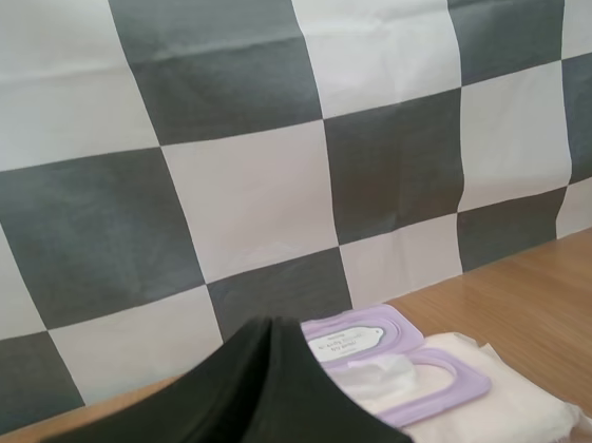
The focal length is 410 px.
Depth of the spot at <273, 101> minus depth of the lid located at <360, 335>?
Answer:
About 82 mm further away.
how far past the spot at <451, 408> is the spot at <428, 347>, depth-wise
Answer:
Around 43 mm deeper.
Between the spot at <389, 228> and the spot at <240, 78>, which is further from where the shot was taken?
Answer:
The spot at <389, 228> is deeper.
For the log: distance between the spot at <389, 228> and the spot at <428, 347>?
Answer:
I'd say 209 mm.
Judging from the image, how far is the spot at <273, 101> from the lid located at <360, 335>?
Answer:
They're about 231 mm apart.
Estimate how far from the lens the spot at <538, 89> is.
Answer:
Roughly 467 mm.
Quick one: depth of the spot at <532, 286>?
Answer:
The depth is 456 mm.
